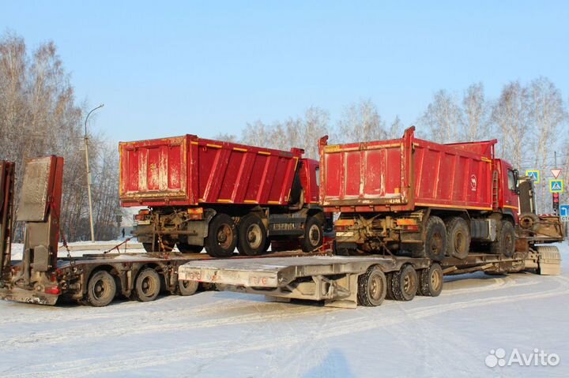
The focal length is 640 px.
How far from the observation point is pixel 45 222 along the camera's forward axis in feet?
37.0

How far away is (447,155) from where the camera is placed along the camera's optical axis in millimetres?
13805

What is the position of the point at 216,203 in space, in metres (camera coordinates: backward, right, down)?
(-14.77, -1.57, 0.35)

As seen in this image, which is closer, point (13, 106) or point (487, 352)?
point (487, 352)

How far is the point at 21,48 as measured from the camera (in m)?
39.1

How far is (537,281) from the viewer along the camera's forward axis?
54.5 feet

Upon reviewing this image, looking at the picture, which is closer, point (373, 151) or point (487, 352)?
point (487, 352)

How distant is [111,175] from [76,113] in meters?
11.3

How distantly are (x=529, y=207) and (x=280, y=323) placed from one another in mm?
12377

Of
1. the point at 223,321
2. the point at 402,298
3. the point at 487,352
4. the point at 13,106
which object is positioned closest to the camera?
the point at 487,352

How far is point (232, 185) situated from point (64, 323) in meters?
6.03

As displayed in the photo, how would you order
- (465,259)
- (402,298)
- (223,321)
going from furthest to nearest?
(465,259)
(402,298)
(223,321)

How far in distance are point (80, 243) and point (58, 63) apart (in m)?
14.5

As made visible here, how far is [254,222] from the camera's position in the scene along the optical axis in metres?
15.9

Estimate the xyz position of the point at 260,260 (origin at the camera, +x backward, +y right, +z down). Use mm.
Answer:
(-11172, -423, 1261)

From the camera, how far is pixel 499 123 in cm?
4672

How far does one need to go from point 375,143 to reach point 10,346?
25.5 ft

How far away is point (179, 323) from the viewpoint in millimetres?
9852

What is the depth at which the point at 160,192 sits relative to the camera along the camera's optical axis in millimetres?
14367

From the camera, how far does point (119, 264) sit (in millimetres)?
12031

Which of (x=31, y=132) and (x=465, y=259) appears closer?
(x=465, y=259)

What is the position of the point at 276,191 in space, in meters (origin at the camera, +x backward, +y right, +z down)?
(-16.62, -0.22, 0.06)

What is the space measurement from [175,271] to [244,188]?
3.17m
